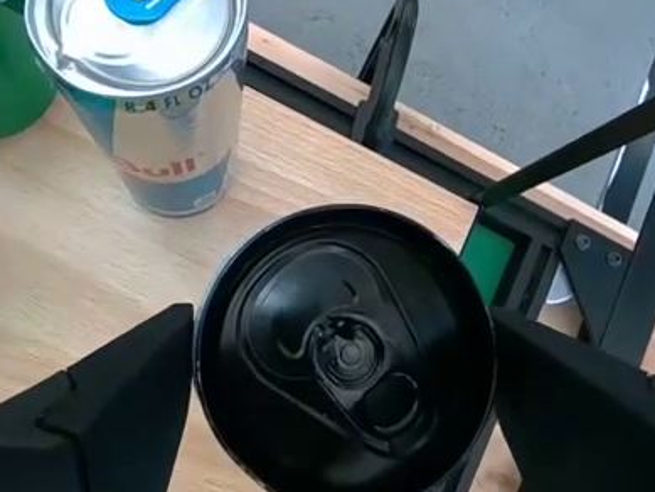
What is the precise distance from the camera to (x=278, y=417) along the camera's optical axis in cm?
10.2

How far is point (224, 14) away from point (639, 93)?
4.449 feet

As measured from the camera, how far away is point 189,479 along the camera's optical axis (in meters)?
0.23

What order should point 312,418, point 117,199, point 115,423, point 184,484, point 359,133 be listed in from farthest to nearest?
point 359,133 > point 117,199 > point 184,484 > point 312,418 > point 115,423

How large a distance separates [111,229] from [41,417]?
196mm

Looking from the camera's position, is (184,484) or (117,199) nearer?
(184,484)

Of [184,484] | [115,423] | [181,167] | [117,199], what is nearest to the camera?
[115,423]

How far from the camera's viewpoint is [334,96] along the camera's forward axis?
0.976 ft

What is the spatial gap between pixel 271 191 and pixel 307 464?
172 millimetres

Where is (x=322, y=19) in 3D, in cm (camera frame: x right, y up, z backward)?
(-1.3, 49.6, -118.5)

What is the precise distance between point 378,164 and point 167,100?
0.518 feet

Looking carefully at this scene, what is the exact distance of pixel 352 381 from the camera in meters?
0.10

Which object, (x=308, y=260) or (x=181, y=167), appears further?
(x=181, y=167)

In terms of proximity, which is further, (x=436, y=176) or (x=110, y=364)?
(x=436, y=176)

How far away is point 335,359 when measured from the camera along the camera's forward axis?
10.1 cm

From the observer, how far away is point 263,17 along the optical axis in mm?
1162

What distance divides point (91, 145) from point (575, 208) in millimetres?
256

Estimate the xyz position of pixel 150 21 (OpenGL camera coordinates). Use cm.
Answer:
(-4.1, 5.2, -12.2)

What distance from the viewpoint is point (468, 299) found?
0.11m

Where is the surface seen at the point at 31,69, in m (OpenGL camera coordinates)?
(-0.120, 0.071, -0.211)

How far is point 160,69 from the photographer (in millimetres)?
123

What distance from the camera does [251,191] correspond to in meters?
0.26

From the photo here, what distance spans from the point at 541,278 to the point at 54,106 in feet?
0.85
